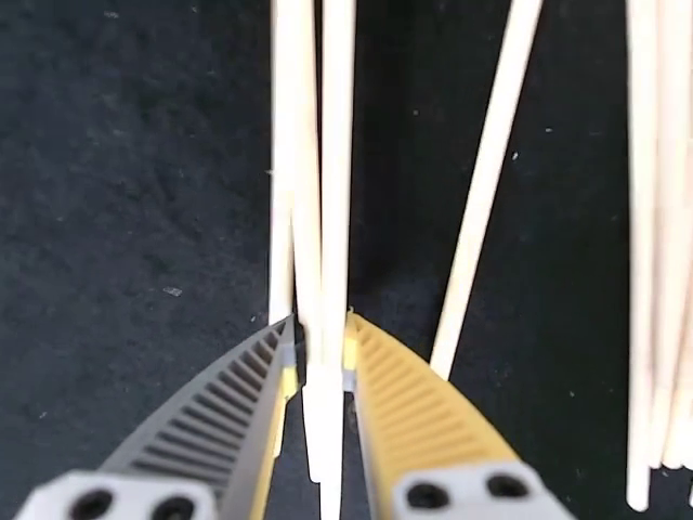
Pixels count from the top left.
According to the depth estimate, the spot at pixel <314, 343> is 125 mm from the camera.
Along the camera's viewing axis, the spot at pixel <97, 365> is 146 mm out.
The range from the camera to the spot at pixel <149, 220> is 127 mm.
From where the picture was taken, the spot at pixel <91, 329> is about 141 mm away.
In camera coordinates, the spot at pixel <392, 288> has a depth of 132 mm.
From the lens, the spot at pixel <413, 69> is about 110 mm away.
